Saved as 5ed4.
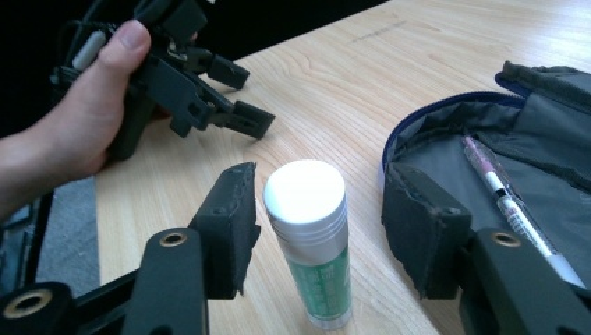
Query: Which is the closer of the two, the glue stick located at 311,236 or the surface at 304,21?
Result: It's the glue stick located at 311,236.
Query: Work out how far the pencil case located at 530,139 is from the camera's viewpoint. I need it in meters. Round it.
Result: Looks like 0.20 metres.
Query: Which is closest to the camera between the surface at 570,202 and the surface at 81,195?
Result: The closer one is the surface at 570,202.
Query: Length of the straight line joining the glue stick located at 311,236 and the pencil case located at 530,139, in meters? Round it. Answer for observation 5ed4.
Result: I'd say 0.18 metres.
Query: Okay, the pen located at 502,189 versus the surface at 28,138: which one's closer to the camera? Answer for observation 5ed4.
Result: That would be the pen located at 502,189.
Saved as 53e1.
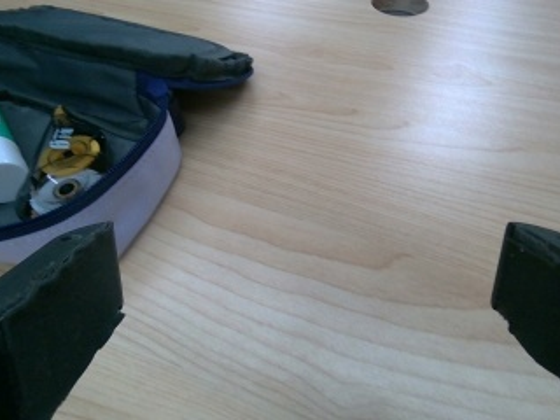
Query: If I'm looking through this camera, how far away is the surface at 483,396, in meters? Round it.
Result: Its depth is about 0.14 metres.
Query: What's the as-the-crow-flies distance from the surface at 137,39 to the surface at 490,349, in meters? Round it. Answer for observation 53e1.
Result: Close to 0.26 metres.
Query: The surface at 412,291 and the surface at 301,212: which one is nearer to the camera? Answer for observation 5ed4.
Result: Pretty sure it's the surface at 301,212.
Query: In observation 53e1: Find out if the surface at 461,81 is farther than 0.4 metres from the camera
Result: nope
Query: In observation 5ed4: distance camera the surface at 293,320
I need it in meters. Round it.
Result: The surface at 293,320 sits about 0.16 metres away.
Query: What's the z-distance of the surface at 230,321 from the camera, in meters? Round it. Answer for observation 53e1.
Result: The camera is 0.16 metres from the surface at 230,321.
